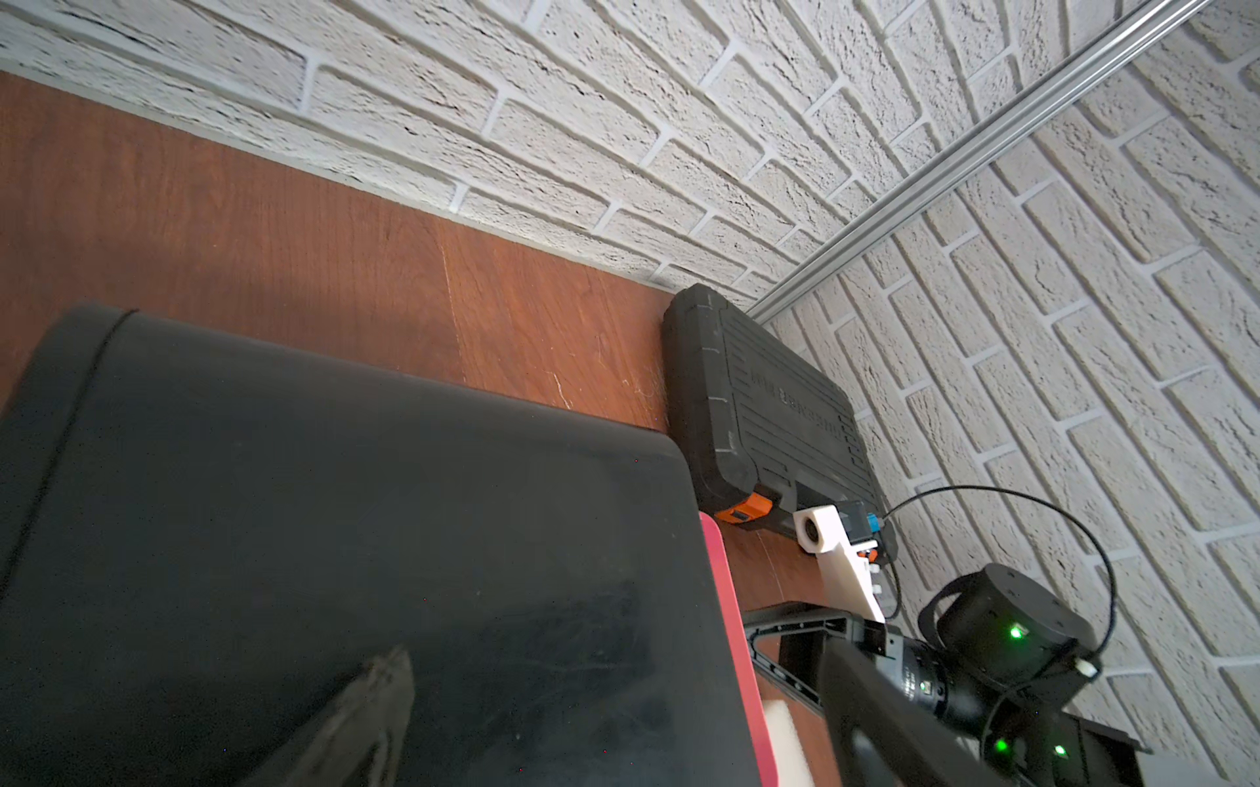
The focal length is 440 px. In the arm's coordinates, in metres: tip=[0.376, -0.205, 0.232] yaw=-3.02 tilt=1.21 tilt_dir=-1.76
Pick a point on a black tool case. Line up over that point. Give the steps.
Black tool case: at (763, 427)
Going straight down, the gripper lands at: (543, 673)
Error right in the image ≈ 0.315 m
Error up in the image ≈ 0.255 m
Image right, in the arm's axes = (cos(yaw), sin(yaw)) = (cos(-3.02), sin(-3.02)) = (-0.993, -0.121)
Image up, in the arm's axes = (-sin(yaw), cos(yaw)) = (0.121, -0.993)
Move = error right × image right + error up × image up = 0.315 × (-0.993, -0.121) + 0.255 × (0.121, -0.993) = (-0.282, -0.291) m
Target = tip + move = (0.376, -0.205) + (-0.282, -0.291) = (0.094, -0.496) m
Length of the move = √((-0.282)² + (-0.291)²) = 0.405 m
Lined up before the move (within 0.02 m)? 0.405 ≥ 0.02, so no
